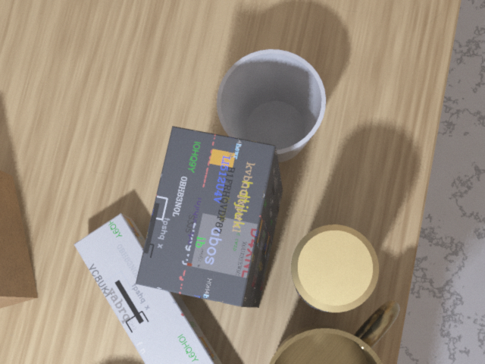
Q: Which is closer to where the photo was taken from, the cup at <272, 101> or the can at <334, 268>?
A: the can
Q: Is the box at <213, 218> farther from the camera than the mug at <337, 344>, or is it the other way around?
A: the mug
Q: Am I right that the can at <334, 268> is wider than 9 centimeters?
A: no
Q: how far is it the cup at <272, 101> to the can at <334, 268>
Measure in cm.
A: 19.9 centimeters
